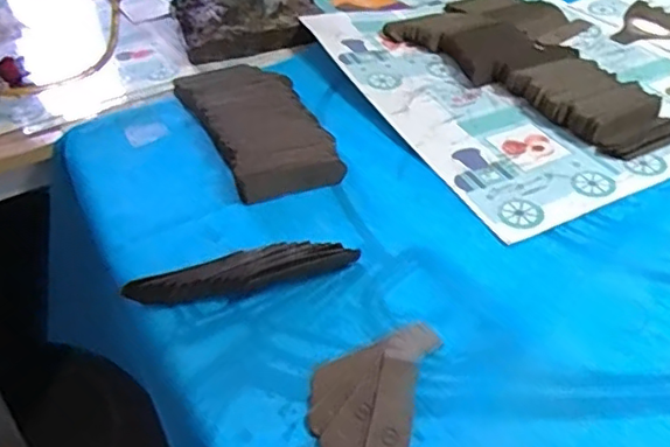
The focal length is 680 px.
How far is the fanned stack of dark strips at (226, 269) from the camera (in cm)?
54.1
